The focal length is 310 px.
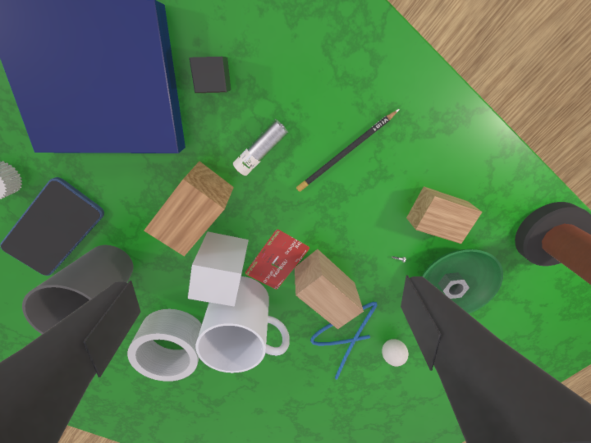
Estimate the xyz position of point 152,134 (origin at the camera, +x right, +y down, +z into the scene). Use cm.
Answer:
(-15.0, -9.2, 32.7)

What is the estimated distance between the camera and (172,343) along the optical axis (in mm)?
501

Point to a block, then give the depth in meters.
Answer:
[190,209], 0.326 meters

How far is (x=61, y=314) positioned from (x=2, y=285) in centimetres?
15.3

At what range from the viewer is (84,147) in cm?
33.1

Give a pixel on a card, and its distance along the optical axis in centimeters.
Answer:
[277,259], 43.4 centimeters

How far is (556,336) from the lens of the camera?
520mm

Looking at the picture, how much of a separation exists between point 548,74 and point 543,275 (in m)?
0.901

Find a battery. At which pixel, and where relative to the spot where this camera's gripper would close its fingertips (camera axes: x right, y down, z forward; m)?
(260, 148), offset (-0.028, -0.110, 0.218)

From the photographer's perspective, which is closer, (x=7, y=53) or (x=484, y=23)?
(x=7, y=53)

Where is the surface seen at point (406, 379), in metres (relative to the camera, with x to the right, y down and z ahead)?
(0.199, 0.283, 0.558)

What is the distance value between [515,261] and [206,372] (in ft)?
1.694

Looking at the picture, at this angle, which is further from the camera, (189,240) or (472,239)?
(472,239)

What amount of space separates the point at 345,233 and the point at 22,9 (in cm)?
39.7

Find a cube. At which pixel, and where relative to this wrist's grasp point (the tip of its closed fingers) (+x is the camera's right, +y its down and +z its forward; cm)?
(210, 74), offset (-7.2, -17.1, 17.5)

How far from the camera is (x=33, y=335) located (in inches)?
19.05

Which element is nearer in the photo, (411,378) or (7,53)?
(7,53)

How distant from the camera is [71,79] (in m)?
0.301

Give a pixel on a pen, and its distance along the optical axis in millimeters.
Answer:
[346, 151], 362 millimeters

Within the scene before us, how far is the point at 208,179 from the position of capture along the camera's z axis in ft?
1.154

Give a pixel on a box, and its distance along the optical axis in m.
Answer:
[92, 75], 0.300 m

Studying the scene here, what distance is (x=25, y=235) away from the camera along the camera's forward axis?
0.397 metres

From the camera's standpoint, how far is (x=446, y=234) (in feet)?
1.267
